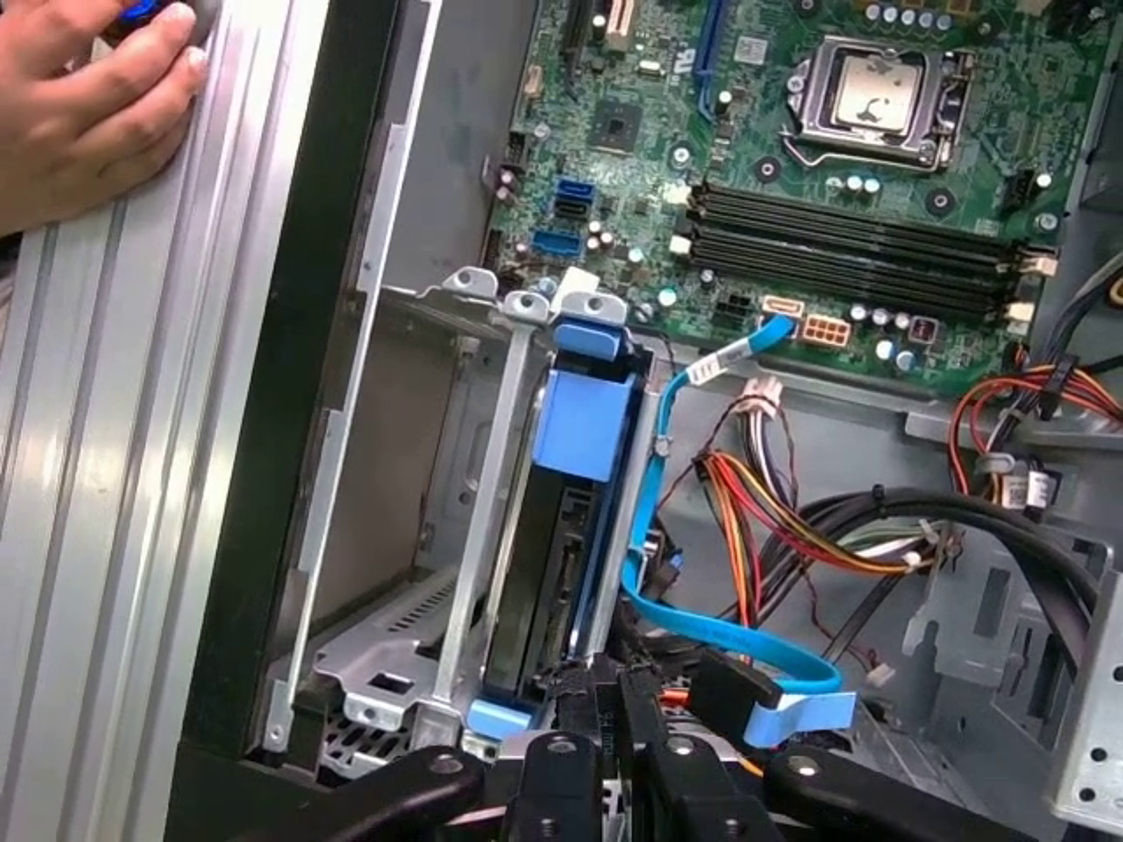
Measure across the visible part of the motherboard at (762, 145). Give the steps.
Physical size ≈ 24.7 cm
Edge pixels: (520, 93), (1064, 211)
Apparent size = √((1064 − 520)² + (211 − 93)²) = 557 px
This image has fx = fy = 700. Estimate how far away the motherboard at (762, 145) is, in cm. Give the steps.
Distance from the camera = focal length × physical size / apparent size = 700 × 24.7 / 557 = 31.0 cm
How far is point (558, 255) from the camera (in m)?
0.325
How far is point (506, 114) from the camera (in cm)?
32.4
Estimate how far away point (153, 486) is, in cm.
37.9
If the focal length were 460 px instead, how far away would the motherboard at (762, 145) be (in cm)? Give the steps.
Distance from the camera = focal length × physical size / apparent size = 460 × 24.7 / 557 = 20.4 cm
